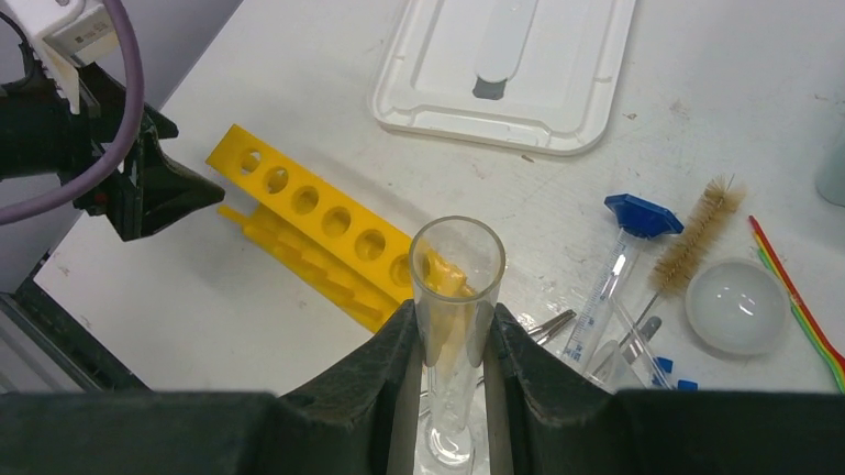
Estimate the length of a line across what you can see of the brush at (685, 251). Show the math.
True size ≈ 12.9 cm
Opposite edges: (642, 319), (732, 181)
Size in pixels = √((732 - 642)² + (319 - 181)²) = 165 px
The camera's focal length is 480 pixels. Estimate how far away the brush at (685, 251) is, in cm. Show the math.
Distance from the camera = focal length × true size / size in pixels = 480 × 12.9 / 165 = 37.5 cm
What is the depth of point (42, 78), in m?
0.292
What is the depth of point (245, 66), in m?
0.511
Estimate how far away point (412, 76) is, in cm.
45.0
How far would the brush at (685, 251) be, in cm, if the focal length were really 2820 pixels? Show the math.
Distance from the camera = focal length × true size / size in pixels = 2820 × 12.9 / 165 = 220.5 cm
